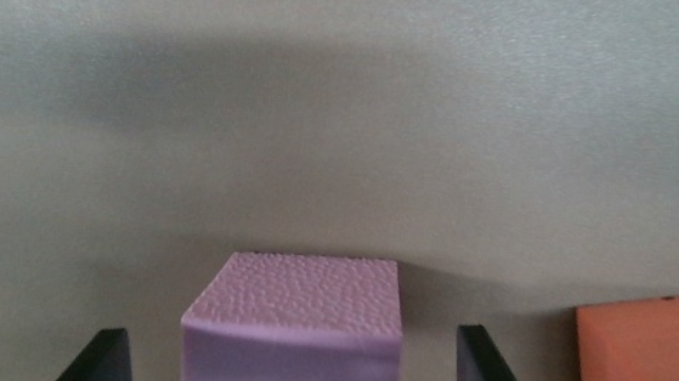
how do i move the hand so it points straight at the orange block located at x=678, y=368, left/right and up/down
I need it in millimeters. No need to be exact. Say it as you would aloud.
One hundred eleven millimetres to the right and eight millimetres down
Tell me the distance from the viewpoint to the pink block located at x=291, y=353. I need it in millimeters. No need to be exact. Say it as you would aloud.
One hundred forty-six millimetres
For this image, determine the depth of the orange block located at x=678, y=368. I need it in millimeters. No need to be exact. Say it as you would aloud.
One hundred fifty-nine millimetres
